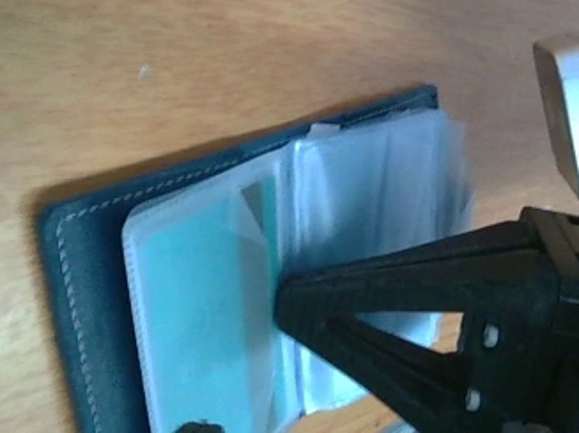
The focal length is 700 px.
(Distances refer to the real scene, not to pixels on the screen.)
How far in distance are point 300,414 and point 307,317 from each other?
0.158ft

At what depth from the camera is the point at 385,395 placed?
0.200 metres

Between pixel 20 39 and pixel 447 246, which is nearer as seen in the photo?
pixel 20 39

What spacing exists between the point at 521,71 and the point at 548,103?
5.26 inches

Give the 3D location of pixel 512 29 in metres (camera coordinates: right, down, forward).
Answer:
(0.098, -0.082, 0.295)

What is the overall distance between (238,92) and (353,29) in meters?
0.051

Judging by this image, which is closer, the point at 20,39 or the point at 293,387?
the point at 20,39

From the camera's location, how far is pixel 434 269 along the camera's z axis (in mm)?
192

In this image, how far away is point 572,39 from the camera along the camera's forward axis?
0.171 m

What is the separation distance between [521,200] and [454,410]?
0.180 m

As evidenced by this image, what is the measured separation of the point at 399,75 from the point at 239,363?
4.43 inches

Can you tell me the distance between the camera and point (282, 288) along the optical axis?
0.208 m

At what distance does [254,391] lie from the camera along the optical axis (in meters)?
0.210

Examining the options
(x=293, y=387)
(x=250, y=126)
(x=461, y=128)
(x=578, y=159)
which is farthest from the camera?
(x=461, y=128)

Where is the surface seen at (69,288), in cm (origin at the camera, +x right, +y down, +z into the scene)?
(-4.9, 1.6, 16.2)

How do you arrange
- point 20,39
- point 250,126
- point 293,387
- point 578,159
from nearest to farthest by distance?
point 20,39 < point 578,159 < point 250,126 < point 293,387

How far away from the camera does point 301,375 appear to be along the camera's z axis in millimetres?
225

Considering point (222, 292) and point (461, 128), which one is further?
point (461, 128)

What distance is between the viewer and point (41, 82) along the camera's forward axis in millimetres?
148

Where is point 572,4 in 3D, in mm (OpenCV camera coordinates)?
(143, -108, 337)

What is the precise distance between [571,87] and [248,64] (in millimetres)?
84

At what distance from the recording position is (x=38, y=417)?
0.167m

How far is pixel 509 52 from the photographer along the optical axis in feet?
0.974
